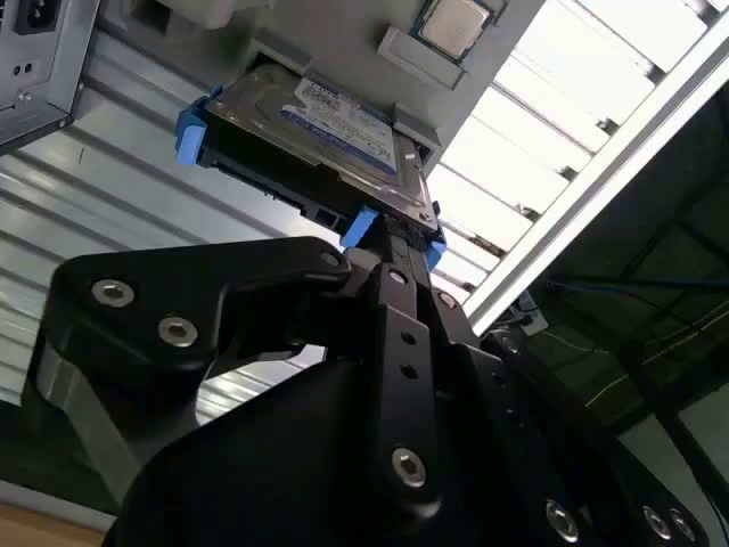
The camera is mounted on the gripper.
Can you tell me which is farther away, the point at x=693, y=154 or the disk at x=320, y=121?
Looks like the point at x=693, y=154.
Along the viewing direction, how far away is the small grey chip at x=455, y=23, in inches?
Roughly 10.5 inches from the viewpoint.
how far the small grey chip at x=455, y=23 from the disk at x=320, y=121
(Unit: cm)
Approximately 11.6 centimeters.
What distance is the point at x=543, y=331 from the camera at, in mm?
Somewhere near 1437 millimeters.
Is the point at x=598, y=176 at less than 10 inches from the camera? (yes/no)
No
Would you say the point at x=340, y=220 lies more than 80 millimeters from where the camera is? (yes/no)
Yes
